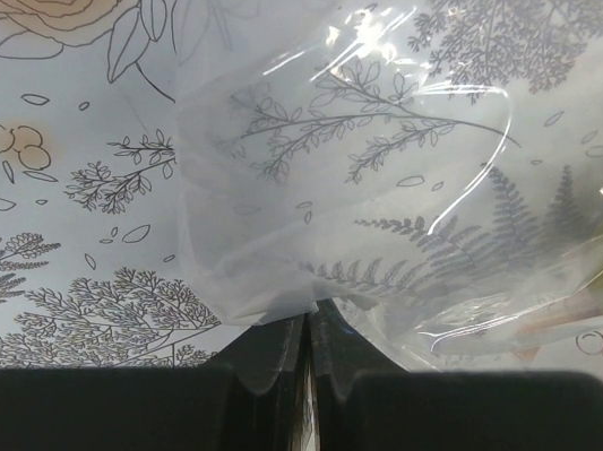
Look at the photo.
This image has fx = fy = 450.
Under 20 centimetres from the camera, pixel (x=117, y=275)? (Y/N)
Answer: Y
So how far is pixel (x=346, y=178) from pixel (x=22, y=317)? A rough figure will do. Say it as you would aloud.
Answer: thirteen centimetres
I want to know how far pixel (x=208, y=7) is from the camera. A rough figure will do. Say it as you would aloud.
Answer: ten centimetres
